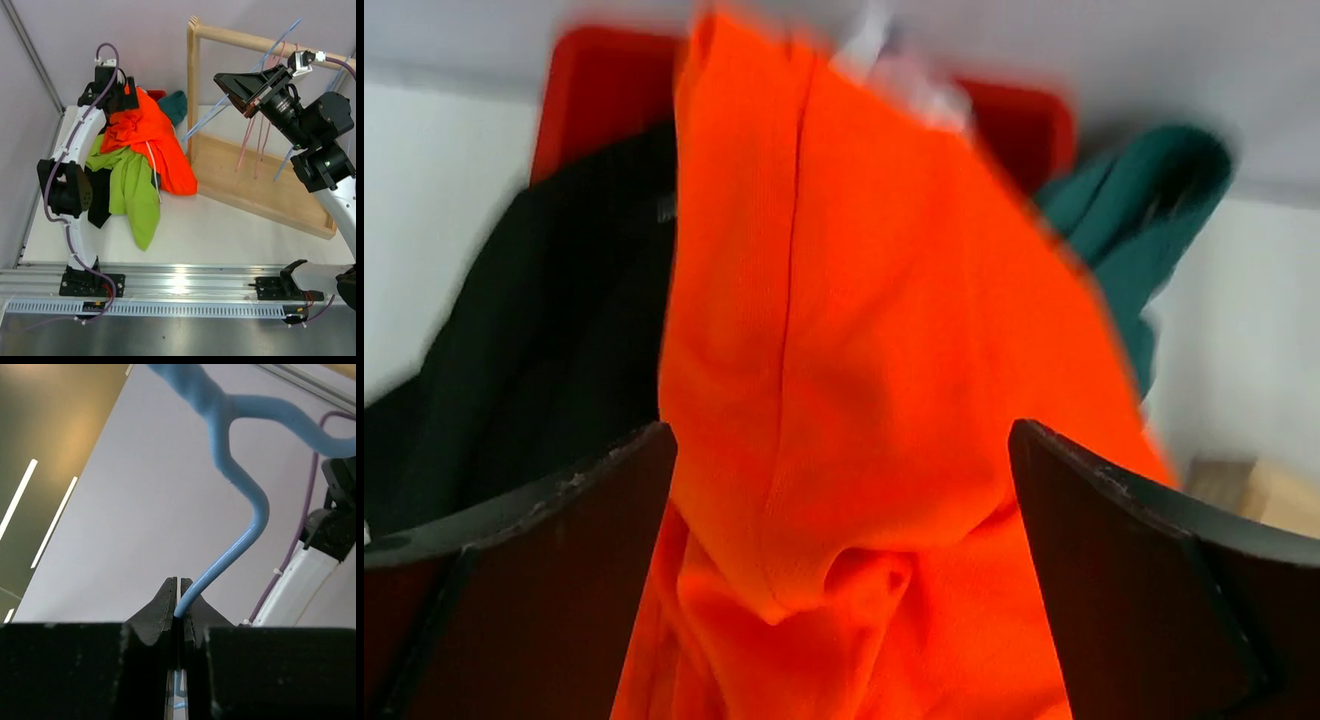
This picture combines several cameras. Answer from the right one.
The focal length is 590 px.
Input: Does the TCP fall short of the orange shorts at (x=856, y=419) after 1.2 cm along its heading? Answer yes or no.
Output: yes
